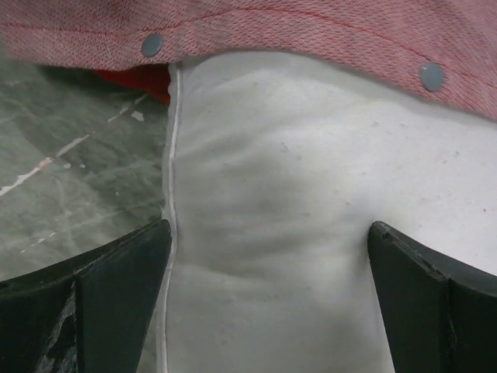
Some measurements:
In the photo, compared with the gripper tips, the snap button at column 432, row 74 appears higher.
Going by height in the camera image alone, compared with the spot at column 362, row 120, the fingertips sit lower.
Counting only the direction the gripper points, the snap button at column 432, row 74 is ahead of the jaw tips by 2.0 inches.
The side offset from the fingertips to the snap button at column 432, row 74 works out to 2.8 inches right.
